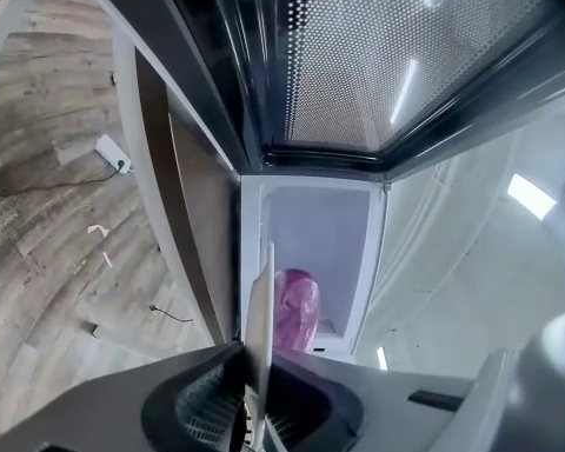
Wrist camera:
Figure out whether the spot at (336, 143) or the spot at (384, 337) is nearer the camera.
The spot at (336, 143)

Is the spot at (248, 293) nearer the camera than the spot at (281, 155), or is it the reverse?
The spot at (281, 155)

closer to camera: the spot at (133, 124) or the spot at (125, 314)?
The spot at (133, 124)

